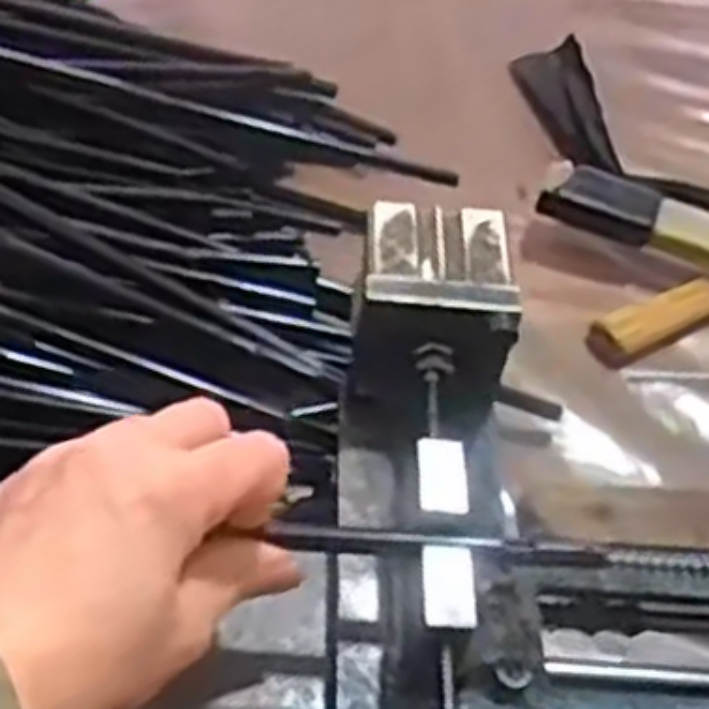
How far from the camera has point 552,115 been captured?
809mm

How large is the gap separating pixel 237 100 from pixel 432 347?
0.291 metres

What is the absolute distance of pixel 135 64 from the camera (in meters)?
0.704

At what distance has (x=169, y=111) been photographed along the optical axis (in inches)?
27.29

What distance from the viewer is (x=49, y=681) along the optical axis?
33.1 cm

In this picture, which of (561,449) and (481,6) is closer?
(561,449)

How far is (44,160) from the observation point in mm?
646

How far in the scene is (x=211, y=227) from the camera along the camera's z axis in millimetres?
655

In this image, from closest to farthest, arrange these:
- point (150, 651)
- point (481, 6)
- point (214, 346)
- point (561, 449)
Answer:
point (150, 651) < point (214, 346) < point (561, 449) < point (481, 6)

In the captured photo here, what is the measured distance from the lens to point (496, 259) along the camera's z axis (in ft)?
1.597

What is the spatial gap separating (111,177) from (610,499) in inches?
11.59

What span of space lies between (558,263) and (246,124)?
0.189 m

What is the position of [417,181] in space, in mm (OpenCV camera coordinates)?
(34, -95, 720)

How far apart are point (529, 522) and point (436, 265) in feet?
0.671

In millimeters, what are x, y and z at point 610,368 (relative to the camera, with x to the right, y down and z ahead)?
(130, 7, 685)

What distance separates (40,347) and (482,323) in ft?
0.635

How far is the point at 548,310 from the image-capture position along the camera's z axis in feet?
2.279

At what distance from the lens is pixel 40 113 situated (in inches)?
26.26

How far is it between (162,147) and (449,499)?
12.56 inches

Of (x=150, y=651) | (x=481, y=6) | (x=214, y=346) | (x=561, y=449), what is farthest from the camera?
(x=481, y=6)

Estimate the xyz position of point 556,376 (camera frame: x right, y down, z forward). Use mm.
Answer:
(105, 11, 698)
